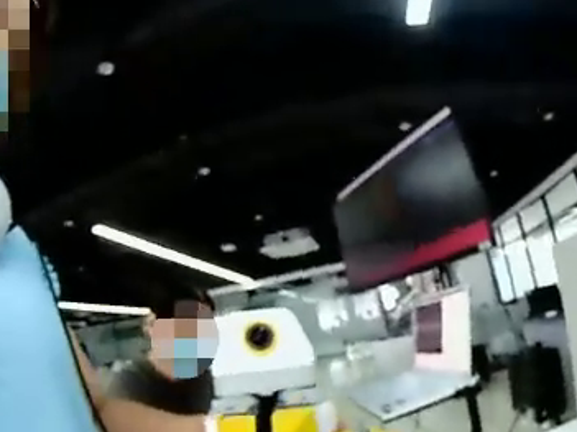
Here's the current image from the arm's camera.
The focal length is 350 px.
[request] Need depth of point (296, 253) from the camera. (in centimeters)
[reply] 552.7 cm
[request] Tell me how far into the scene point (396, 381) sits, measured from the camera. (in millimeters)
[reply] 900 mm
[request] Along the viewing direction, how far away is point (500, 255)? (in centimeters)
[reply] 498.2 cm
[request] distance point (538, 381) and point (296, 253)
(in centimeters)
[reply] 406.9 cm
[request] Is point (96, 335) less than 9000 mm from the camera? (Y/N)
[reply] Y
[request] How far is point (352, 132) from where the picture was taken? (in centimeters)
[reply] 299.5 cm
